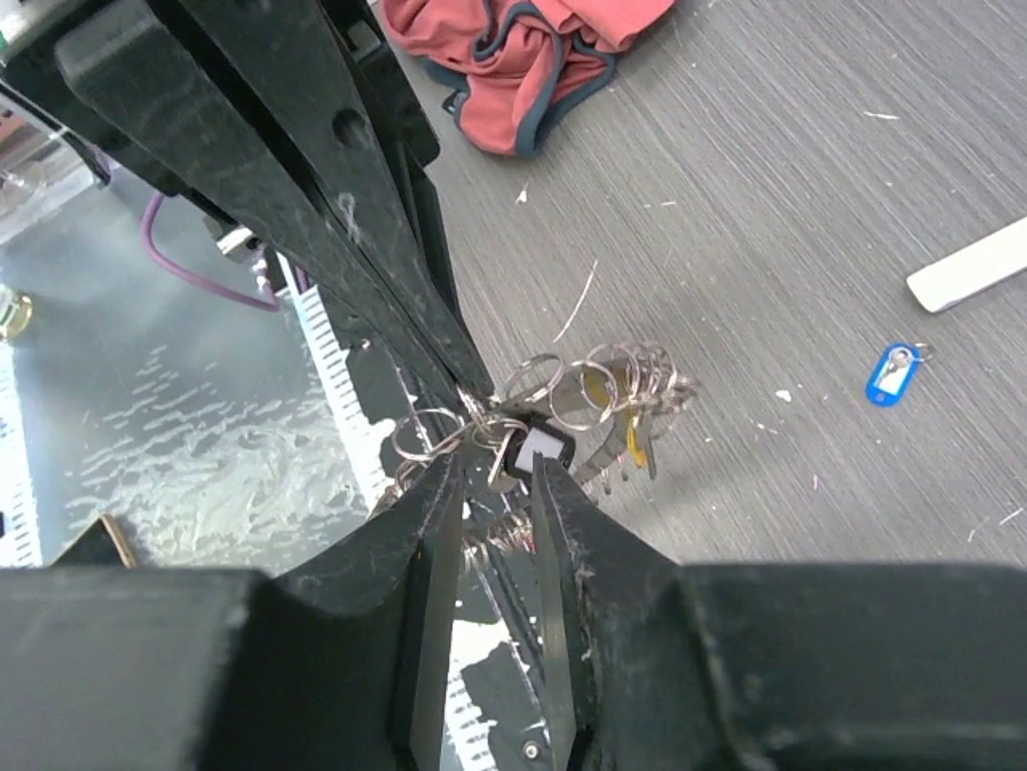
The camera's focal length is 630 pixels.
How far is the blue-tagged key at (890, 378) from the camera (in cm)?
44.2
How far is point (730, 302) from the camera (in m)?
0.483
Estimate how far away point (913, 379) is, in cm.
43.2
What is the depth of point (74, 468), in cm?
62.6
